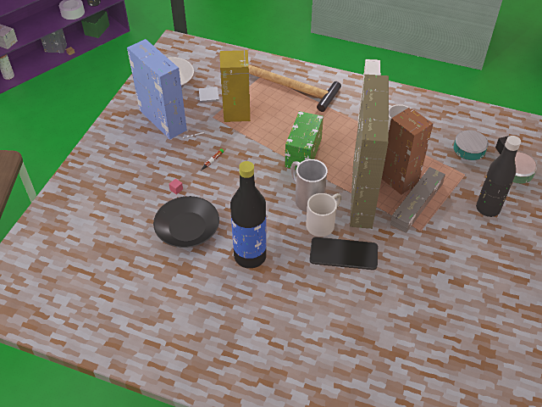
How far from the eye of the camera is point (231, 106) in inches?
72.09

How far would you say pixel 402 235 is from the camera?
5.327ft

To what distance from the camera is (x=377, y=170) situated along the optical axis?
1480mm

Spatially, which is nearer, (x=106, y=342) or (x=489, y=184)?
(x=106, y=342)

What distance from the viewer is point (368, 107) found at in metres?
1.48

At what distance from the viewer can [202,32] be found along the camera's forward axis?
359.5 centimetres

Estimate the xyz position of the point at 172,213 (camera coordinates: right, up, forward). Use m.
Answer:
(-0.240, -0.024, 1.656)

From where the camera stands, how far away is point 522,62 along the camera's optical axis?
3.43m

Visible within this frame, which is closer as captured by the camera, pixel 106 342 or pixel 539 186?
pixel 106 342

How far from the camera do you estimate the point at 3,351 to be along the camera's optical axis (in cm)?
240.3

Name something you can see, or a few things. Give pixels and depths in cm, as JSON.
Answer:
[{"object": "bottle", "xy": [248, 220], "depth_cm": 142.9}, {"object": "box", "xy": [406, 149], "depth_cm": 159.6}]

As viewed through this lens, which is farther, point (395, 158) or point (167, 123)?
point (167, 123)

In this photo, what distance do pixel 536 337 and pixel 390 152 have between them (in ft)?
1.74

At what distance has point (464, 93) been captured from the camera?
3282 millimetres

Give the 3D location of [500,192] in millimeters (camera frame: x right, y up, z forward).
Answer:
(536, 27, 1589)

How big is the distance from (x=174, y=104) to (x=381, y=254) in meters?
0.65

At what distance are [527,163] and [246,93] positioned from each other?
0.74m

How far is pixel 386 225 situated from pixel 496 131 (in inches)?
18.34
